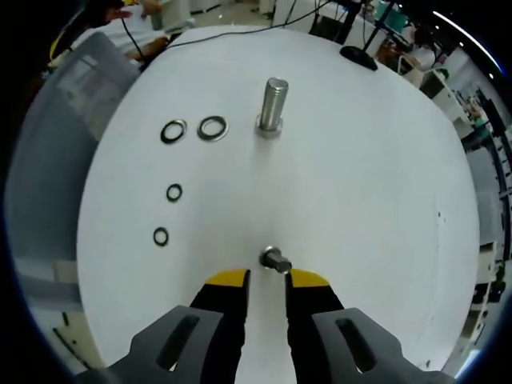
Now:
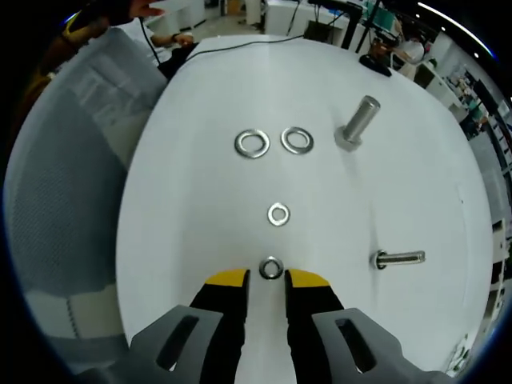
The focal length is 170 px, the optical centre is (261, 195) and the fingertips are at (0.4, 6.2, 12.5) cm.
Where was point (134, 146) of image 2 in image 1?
[101, 133]
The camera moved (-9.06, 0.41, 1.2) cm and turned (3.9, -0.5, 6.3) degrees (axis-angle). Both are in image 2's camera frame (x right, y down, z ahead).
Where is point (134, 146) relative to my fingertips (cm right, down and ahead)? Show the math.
Match in image 1: (101, 133)
Lens distortion: too large to triangulate
Depth ≈ 17.9 cm
Right of the camera ≈ -17.5 cm
Down from the camera ≈ -6.8 cm
Offset = (right, down, depth) - fingertips = (-17.5, -6.8, 17.9) - (0.4, 6.2, 12.5) = (-17.9, -13.0, 5.4) cm
Would the fingertips close on that exact spot? no
